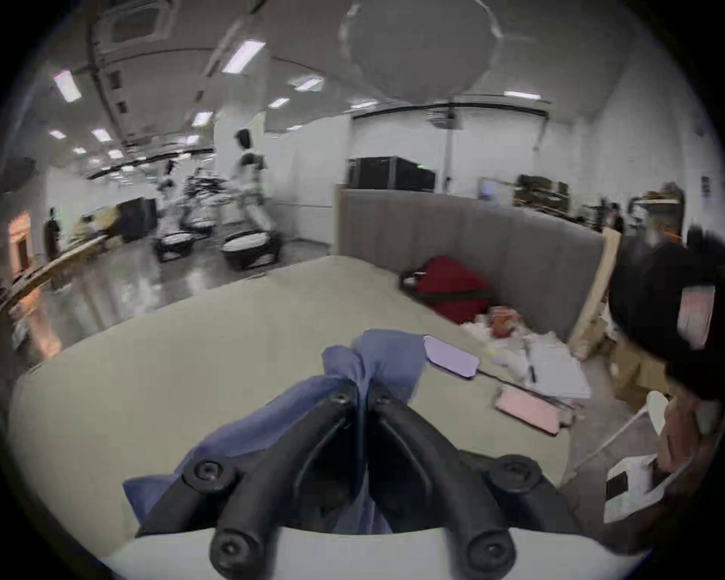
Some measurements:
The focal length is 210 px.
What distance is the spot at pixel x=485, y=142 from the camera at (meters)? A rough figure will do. 4.65 meters
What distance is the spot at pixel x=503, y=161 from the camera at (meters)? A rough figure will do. 4.57 meters
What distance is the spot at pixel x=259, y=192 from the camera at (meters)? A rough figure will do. 2.04 meters
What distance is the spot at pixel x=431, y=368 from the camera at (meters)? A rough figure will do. 0.43 meters
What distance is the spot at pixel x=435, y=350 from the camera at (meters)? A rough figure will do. 0.48 meters
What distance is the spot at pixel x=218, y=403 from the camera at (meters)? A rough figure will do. 0.31 meters
